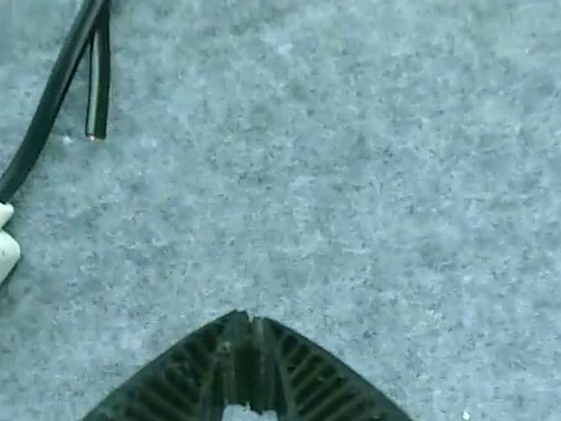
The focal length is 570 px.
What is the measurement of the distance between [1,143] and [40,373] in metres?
0.067

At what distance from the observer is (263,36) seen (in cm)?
16.5

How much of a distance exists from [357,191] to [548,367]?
7.8cm

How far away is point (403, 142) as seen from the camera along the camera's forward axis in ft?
0.545

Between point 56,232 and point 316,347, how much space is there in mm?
91

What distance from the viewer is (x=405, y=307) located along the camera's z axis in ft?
0.552

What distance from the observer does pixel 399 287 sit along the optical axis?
16.8 centimetres

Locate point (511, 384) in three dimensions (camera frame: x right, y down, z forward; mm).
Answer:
(69, 52, 169)

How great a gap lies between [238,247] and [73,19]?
7.9cm

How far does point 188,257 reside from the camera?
0.553ft

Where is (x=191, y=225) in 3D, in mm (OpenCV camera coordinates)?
(-26, 4, 168)

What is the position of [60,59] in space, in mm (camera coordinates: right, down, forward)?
(-60, -41, 162)

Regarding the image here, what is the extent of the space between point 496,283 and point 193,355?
9.8 cm

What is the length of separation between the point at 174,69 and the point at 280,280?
6.8cm

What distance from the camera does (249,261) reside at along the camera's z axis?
0.553ft

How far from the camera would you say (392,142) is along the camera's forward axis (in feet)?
0.545

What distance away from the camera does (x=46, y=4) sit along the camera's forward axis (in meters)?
0.166

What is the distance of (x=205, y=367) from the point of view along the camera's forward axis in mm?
110
